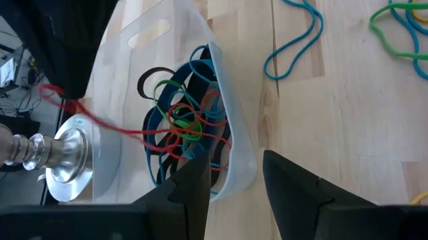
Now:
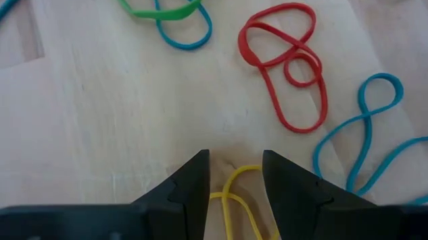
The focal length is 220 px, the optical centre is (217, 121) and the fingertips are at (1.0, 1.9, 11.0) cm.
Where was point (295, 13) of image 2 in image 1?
out of view
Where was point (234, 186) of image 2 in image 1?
out of view
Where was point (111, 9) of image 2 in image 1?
[375, 49]
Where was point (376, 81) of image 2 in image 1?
out of view
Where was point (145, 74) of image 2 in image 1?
[396, 95]
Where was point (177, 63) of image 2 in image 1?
[424, 89]
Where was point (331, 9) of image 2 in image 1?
out of view
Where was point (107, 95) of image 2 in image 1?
[363, 104]
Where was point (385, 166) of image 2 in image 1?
out of view
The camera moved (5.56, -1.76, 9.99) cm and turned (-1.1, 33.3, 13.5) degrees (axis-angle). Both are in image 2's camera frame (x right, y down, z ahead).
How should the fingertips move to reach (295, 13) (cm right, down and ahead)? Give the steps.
In image 1: out of view, so can't triangulate
Depth ≈ 12.8 cm
Right of the camera = (x - centre x) × depth / focal length = (295 - 217) × 12.8 / 220 = 4.5 cm
Down from the camera = (y - centre y) × depth / focal length = (13 - 121) × 12.8 / 220 = -6.3 cm
Offset = (right, down, depth) - fingertips = (4.5, -6.3, 12.8) - (1.0, 1.9, 11.0) = (3.5, -8.2, 1.8) cm
Would closing now pinch that exact spot? no
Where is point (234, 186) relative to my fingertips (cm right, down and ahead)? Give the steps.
In image 1: out of view, so can't triangulate
Depth ≈ 11.0 cm
Right of the camera = (x - centre x) × depth / focal length = (234 - 217) × 11.0 / 220 = 0.8 cm
Down from the camera = (y - centre y) × depth / focal length = (186 - 121) × 11.0 / 220 = 3.2 cm
Offset = (right, down, depth) - fingertips = (0.8, 3.2, 11.0) - (1.0, 1.9, 11.0) = (-0.2, 1.3, 0.0) cm
Would closing now pinch that exact spot? maybe
